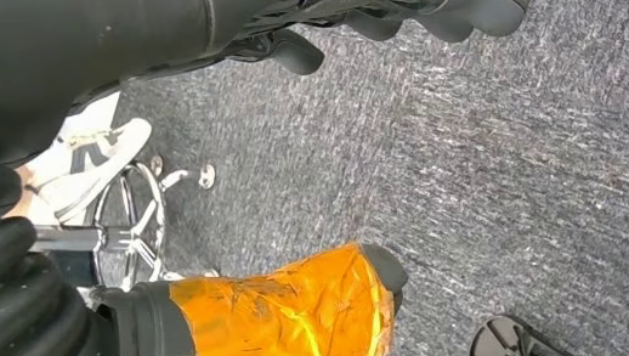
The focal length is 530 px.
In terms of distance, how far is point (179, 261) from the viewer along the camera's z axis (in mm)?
987

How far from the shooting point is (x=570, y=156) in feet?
1.669

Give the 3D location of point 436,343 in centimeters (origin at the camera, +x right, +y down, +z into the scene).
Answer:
(14.5, 19.5, 60.5)

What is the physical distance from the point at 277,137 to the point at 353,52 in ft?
0.609

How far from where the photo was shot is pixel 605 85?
489 mm

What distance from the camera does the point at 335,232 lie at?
0.726m

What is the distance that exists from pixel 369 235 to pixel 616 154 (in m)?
0.318

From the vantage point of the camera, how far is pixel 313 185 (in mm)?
763

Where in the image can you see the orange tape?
(285, 335)

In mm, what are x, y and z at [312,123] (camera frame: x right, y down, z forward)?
(0, -80, 774)

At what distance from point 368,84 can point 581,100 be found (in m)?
0.286

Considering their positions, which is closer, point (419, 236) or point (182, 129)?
point (419, 236)

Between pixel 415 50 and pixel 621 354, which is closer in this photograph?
pixel 621 354

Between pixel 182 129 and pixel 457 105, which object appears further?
pixel 182 129

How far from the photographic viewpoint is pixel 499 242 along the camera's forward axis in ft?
1.828

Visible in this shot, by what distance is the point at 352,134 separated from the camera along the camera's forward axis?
718 millimetres

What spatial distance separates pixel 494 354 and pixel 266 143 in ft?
1.548

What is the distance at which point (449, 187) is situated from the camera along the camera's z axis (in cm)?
60.6
